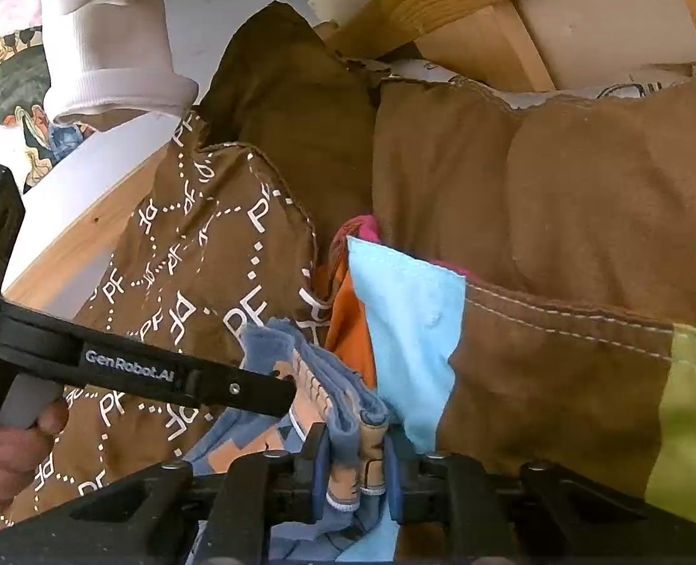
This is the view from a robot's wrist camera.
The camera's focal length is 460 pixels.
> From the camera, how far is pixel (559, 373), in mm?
86 millimeters.
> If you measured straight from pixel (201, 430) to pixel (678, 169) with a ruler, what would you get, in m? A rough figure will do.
0.27 meters.
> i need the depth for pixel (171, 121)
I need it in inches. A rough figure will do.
23 inches.
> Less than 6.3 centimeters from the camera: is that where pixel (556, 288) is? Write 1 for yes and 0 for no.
0
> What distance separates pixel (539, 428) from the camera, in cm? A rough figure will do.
9 centimeters.
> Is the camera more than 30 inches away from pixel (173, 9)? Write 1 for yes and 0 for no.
0
